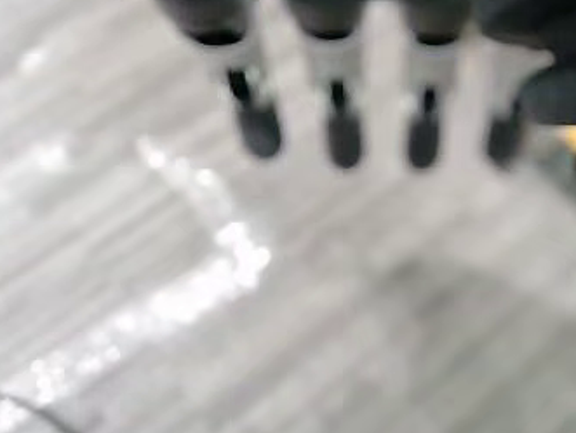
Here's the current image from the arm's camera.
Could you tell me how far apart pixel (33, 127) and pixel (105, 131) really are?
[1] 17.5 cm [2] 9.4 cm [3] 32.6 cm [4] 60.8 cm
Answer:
[2]
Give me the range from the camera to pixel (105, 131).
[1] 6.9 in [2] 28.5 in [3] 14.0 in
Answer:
[2]
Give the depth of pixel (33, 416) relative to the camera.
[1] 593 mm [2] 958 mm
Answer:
[1]
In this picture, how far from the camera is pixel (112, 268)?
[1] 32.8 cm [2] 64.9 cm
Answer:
[2]
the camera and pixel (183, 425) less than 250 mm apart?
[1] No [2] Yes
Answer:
[1]
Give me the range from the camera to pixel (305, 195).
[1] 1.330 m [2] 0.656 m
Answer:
[2]
